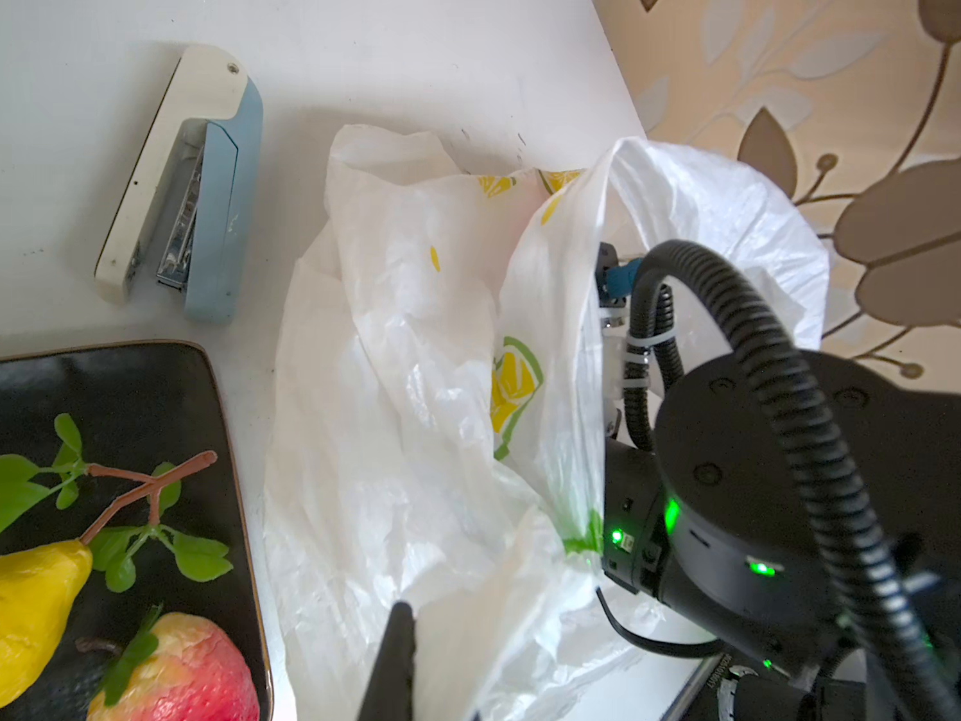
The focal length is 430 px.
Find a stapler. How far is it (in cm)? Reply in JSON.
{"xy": [181, 223], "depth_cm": 23.9}
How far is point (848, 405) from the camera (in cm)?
10.6
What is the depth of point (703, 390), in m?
0.124
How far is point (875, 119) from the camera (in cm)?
43.4
